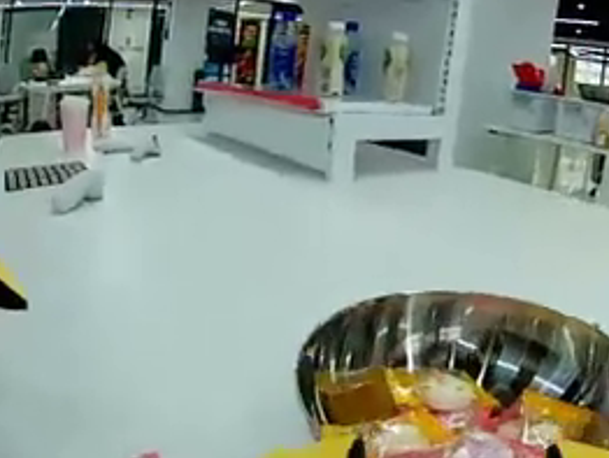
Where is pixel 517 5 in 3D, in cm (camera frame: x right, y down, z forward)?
(132.7, -149.4, 277.2)

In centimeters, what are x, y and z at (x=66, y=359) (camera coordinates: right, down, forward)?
(-21.8, 11.1, 38.7)

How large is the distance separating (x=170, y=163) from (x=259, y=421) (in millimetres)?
898

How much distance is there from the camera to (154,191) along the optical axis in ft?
2.95

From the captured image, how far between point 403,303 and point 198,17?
7.71m

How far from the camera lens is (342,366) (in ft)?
0.95

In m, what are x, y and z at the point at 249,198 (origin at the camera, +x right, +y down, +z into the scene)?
(-0.100, -0.053, 0.886)

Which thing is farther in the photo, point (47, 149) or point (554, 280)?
point (47, 149)

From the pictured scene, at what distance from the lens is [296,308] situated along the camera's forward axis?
501 millimetres

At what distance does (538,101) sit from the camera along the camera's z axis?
2491 millimetres

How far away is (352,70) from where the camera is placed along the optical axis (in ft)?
4.22

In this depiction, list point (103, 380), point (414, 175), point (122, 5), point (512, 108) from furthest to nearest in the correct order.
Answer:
point (122, 5), point (512, 108), point (414, 175), point (103, 380)

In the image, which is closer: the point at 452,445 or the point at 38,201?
the point at 452,445

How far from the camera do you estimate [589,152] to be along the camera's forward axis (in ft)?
7.10

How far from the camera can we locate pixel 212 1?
706.5 cm

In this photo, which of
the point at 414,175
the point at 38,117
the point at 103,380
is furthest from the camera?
the point at 38,117

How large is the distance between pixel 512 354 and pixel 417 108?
0.92 metres

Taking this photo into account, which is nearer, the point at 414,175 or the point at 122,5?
the point at 414,175

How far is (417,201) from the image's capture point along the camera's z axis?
36.50 inches

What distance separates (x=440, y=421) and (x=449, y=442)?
1.40 inches

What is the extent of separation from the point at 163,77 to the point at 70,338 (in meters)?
7.31

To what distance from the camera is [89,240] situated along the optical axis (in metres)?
0.65

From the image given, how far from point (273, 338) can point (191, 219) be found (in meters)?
0.36
